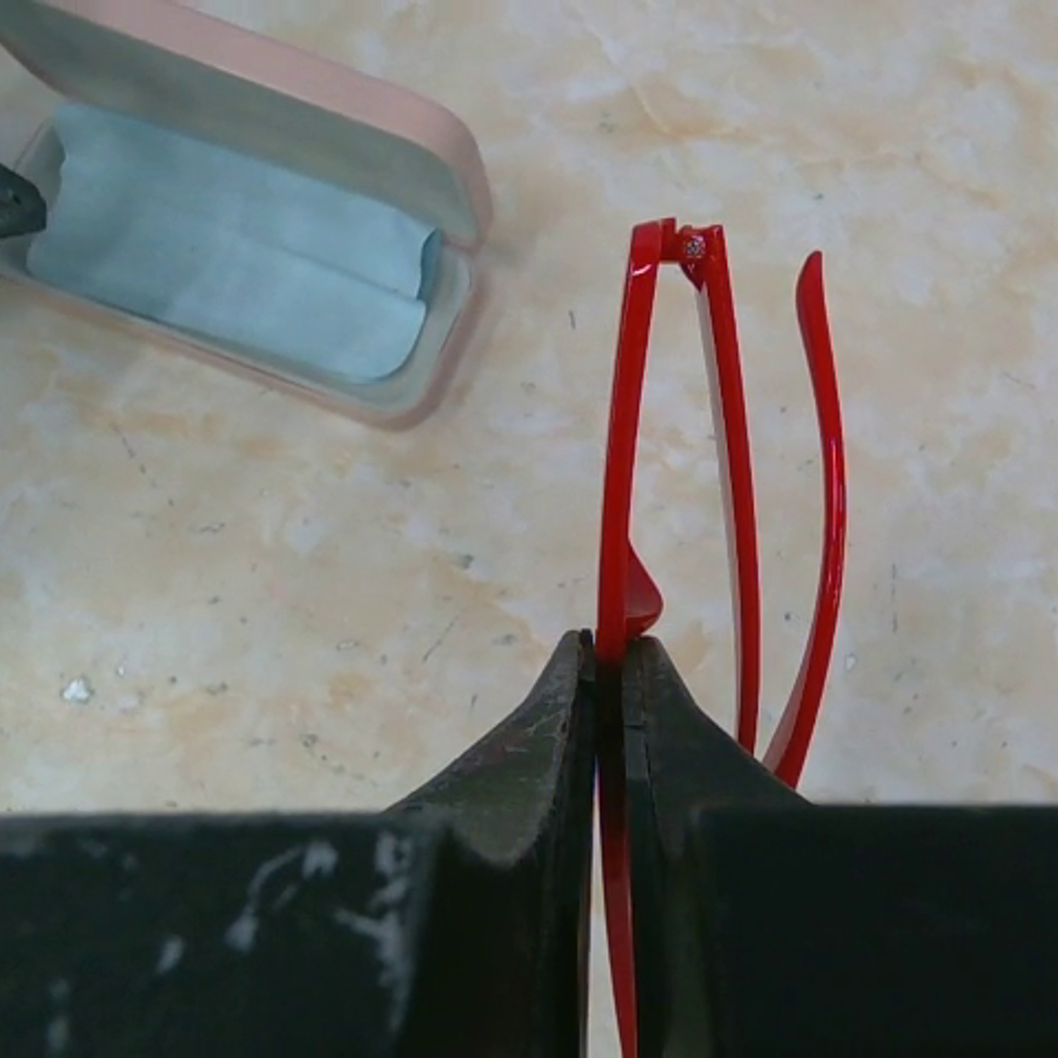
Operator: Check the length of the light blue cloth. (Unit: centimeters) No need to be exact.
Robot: 14 centimetres
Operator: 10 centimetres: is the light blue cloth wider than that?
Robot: no
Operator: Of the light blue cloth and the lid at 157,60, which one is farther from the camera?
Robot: the light blue cloth
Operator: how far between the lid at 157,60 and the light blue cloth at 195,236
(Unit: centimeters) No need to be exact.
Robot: 7 centimetres
